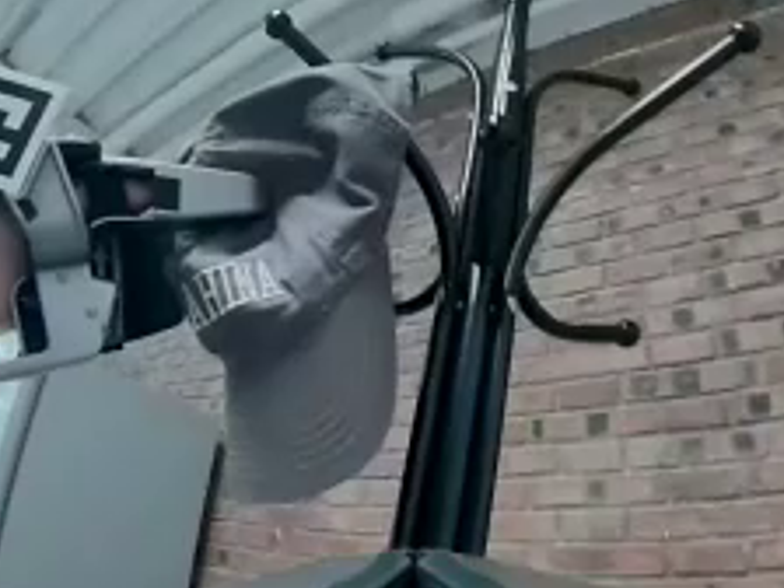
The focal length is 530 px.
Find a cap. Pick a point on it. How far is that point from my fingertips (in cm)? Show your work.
Where the fingertips would meet: at (386, 525), depth ≈ 10.7 cm
Cap: at (285, 295), depth ≈ 26.6 cm
Ahead = object depth − fingertip depth = 26.6 − 10.7 = 15.9 cm
Right of the fingertips ≈ -6.2 cm
Down from the fingertips ≈ -4.4 cm
Total distance = √(ahead² + right² + down²) = √(15.9² + (-6.2)² + (-4.4)²) = 17.6 cm
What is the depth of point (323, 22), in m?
1.41
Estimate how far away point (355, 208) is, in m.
0.29
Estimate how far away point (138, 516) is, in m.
1.05
